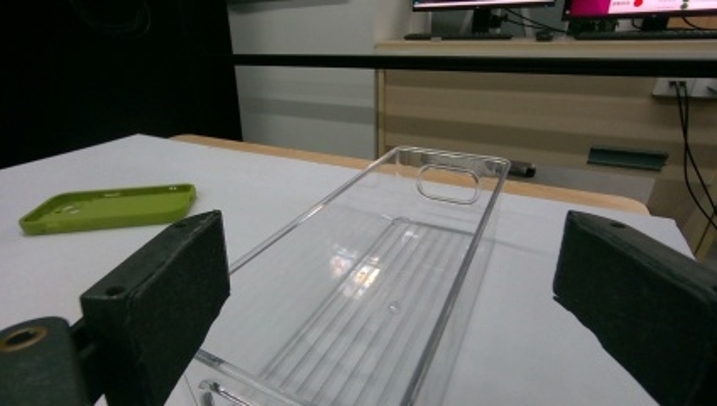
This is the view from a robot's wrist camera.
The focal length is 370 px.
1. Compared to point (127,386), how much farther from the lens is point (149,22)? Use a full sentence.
Behind point (127,386), at a greater camera distance, sits point (149,22), by 52.4 inches.
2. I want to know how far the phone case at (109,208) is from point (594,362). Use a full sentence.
distance from the phone case at (109,208) to point (594,362) is roughly 17.4 inches
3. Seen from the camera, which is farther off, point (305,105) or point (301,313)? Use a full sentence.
Seen from the camera, of point (305,105) and point (301,313) the further one is point (305,105).
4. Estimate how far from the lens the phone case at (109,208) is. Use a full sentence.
Seen from the camera, the phone case at (109,208) lies at a depth of 15.2 inches.
